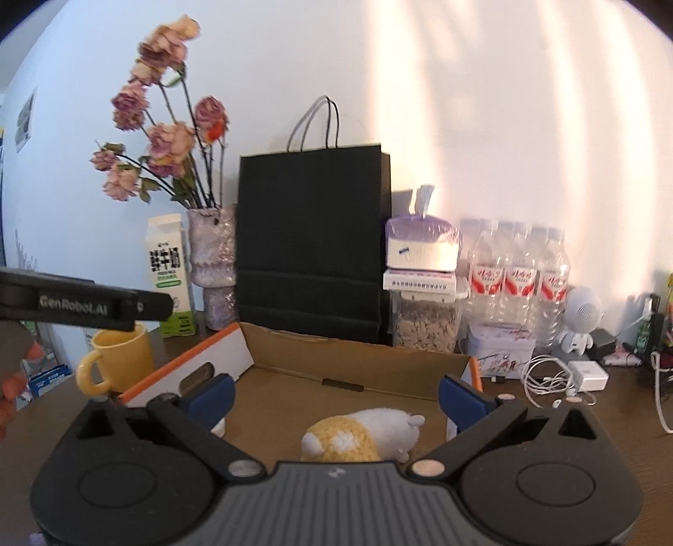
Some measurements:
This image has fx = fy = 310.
Along the camera's viewing axis, the plush toy at (362, 435) is 0.25m out.
The z-distance from the camera to point (348, 109) is 0.50m.
The 3D distance between the cardboard box at (295, 378) and the plush toy at (362, 435) comes to 0.20m.
The distance from the glossy yellow mug at (120, 359) to point (273, 200) is 0.34m.
Of point (379, 116) and the glossy yellow mug at (120, 359), the one nearer the lens is the glossy yellow mug at (120, 359).
